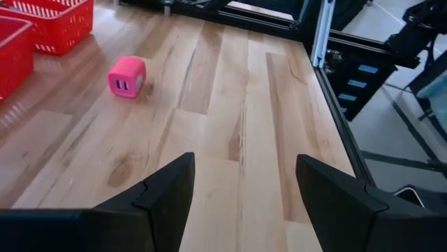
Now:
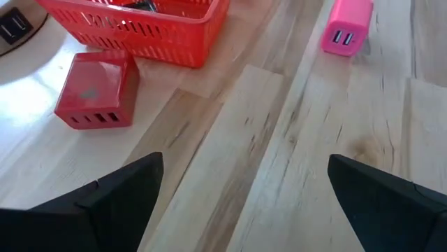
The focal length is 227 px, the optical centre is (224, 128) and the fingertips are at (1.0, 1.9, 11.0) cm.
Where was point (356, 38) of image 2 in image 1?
[130, 84]
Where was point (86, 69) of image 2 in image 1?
out of view
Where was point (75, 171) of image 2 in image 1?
out of view
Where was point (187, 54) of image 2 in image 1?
out of view
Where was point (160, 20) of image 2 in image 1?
out of view
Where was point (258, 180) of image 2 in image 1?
[22, 198]
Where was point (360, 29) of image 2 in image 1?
[130, 78]
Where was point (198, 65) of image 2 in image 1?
out of view
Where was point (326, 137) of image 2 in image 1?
[97, 157]
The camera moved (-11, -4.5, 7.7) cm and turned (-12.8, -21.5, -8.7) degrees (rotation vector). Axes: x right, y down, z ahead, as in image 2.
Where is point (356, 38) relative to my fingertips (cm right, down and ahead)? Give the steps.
Same point in image 1: (130, 84)
Lens distortion: small
Corrected for the turn = (130, 84) rotated by (12.8, 21.5, 8.7) degrees = (228, 26)
Disparity in x = 228 - 356 = -128 px
Pixels from centre = 228 - 224 = 4 px
Depth = (focal length * move right - pixels from centre * move ahead) / disparity = (227 * (-11) - 4 * 7.7) / (-128) = (-2497 - 30.8) / (-128) = -2527.8 / (-128) = 19.7 cm
Right of the camera ~ 11.6 cm
Down from the camera ~ -7.9 cm
Offset = (right, down, depth) - fingertips = (11.6, -7.9, 19.7) - (1.0, 1.9, 11.0) = (10.6, -9.8, 8.7) cm
Between the fingers? no
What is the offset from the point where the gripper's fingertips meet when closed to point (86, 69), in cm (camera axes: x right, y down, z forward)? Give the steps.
Same point in image 1: out of view, so can't triangulate
Estimated depth ~ 17.3 cm
Right of the camera ~ -10.7 cm
Down from the camera ~ -4.5 cm
Offset = (right, down, depth) - fingertips = (-10.7, -4.5, 17.3) - (1.0, 1.9, 11.0) = (-11.7, -6.4, 6.3) cm
Between the fingers? no
